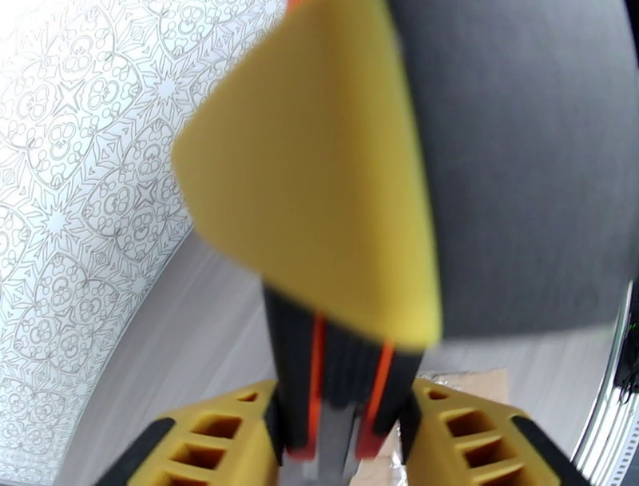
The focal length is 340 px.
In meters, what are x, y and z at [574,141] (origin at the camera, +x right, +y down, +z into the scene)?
(0.027, -0.010, 0.030)

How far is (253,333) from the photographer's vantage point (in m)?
0.440

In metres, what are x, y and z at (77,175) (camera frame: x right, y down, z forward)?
(-0.337, -0.074, 0.331)

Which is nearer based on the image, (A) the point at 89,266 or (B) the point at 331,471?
(B) the point at 331,471

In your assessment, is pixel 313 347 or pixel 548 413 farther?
pixel 548 413

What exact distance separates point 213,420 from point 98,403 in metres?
0.561

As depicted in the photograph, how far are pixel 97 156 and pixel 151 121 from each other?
0.319ft

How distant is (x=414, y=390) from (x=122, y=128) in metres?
0.463

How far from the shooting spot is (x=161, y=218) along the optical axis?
0.499 meters

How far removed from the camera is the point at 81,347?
0.401 metres

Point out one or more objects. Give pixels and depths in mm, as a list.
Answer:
- black-and-orange utility knife (343, 372): 66 mm

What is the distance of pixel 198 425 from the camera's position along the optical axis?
6.1 cm

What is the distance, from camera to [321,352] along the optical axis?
0.207 ft

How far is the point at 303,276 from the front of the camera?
0.117 ft

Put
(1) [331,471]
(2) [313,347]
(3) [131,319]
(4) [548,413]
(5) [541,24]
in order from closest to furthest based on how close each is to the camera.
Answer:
1. (5) [541,24]
2. (2) [313,347]
3. (1) [331,471]
4. (4) [548,413]
5. (3) [131,319]

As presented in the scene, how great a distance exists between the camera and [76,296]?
1.240ft

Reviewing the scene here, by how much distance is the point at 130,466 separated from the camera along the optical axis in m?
0.039
